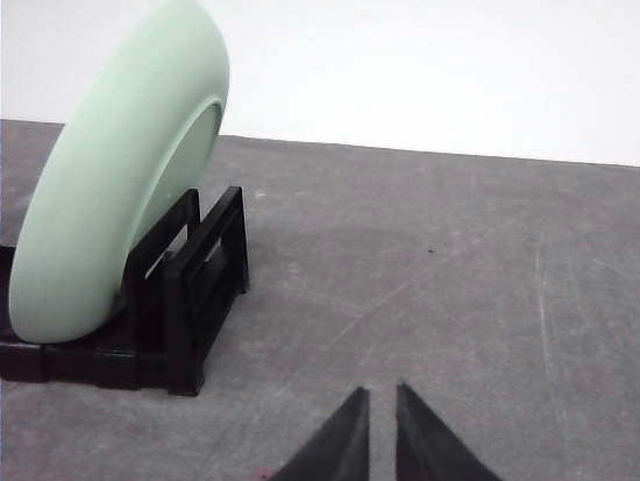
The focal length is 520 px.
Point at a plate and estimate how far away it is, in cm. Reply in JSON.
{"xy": [135, 146], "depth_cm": 21.9}
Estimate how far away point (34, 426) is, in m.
0.27
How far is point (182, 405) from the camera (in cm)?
28.6
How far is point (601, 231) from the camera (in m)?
0.53
